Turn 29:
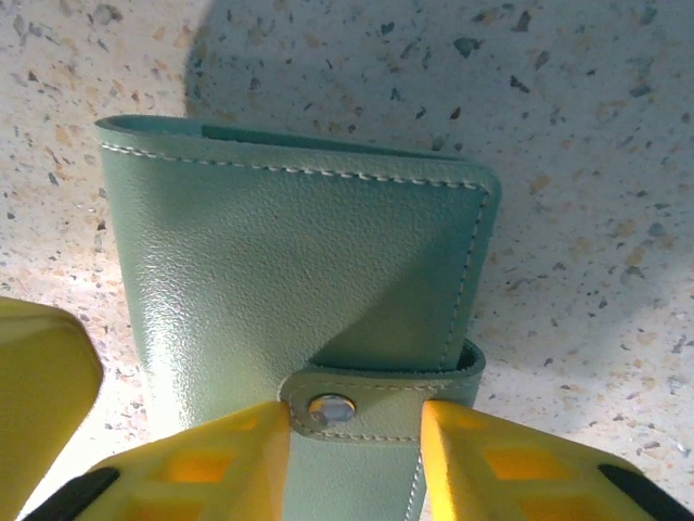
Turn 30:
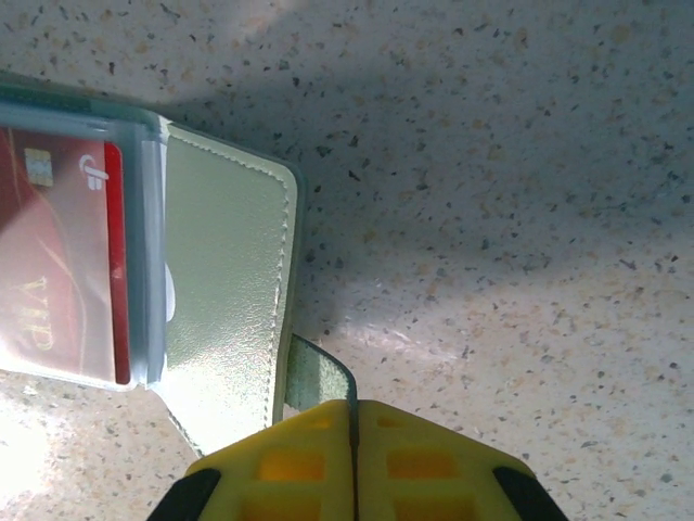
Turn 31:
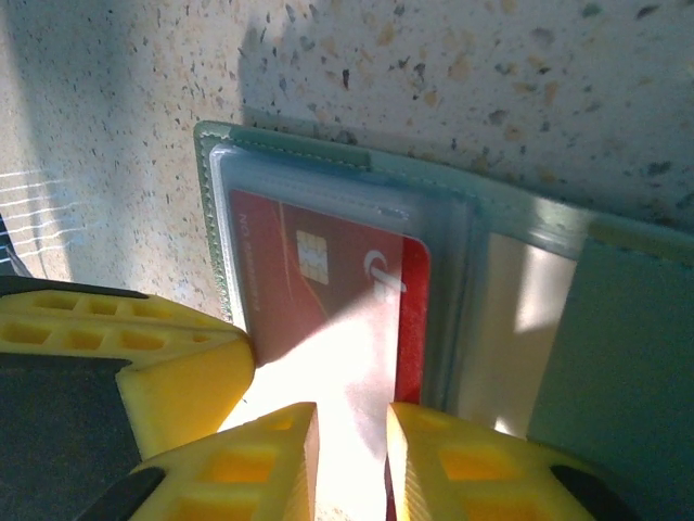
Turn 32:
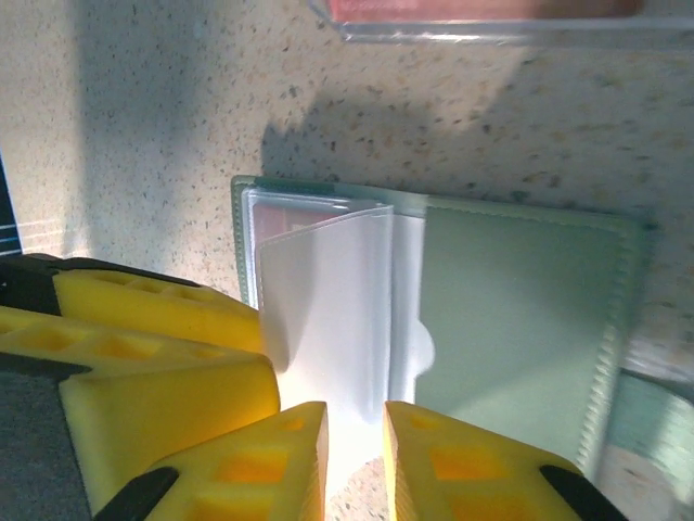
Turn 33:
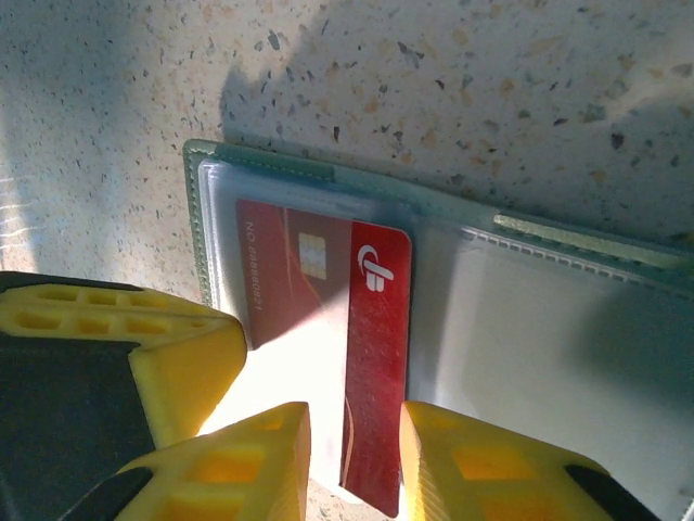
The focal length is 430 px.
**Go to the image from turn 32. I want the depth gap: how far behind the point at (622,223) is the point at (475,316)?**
2.6 centimeters

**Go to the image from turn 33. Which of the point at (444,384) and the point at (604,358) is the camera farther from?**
the point at (444,384)

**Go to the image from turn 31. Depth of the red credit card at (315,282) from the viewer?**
9.6 centimeters

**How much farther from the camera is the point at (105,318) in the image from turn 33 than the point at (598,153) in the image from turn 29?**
3.1 centimeters

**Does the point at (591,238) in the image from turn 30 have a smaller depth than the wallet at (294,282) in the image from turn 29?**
no

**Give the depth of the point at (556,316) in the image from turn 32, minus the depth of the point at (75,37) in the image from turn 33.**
-6.0 centimeters

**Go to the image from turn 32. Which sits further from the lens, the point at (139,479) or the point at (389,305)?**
the point at (389,305)

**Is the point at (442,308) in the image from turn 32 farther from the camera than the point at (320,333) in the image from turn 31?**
yes

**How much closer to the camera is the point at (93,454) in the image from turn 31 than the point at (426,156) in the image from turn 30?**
3.6 centimeters

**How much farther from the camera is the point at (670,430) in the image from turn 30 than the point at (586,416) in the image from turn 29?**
3.2 centimeters

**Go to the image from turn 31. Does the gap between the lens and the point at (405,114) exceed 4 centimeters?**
yes

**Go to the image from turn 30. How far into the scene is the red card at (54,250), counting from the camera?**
13.6 centimeters

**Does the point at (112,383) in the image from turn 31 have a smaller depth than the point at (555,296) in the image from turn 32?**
yes

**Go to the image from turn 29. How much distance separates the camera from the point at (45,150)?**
10.0 centimeters

